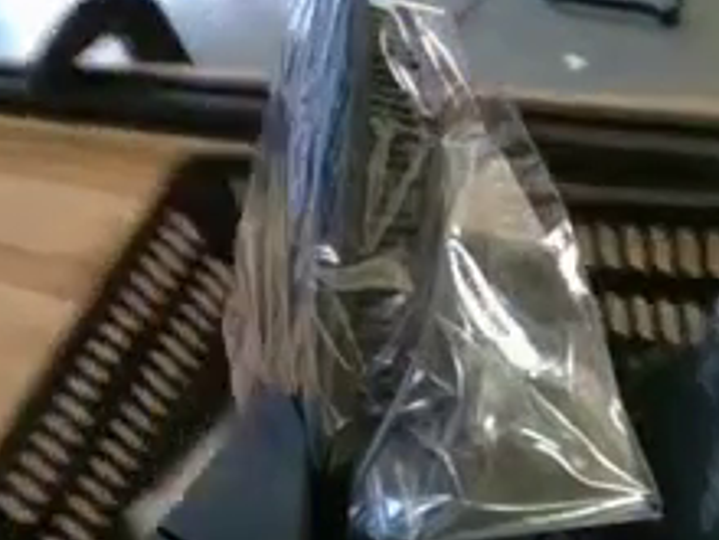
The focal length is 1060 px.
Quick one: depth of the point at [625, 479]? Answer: 8.8 centimetres
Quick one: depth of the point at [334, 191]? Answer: 9.8 centimetres
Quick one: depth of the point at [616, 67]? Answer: 171.1 centimetres
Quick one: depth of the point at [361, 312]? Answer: 9.4 centimetres
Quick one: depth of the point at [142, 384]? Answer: 33.6 centimetres
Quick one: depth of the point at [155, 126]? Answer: 46.8 centimetres
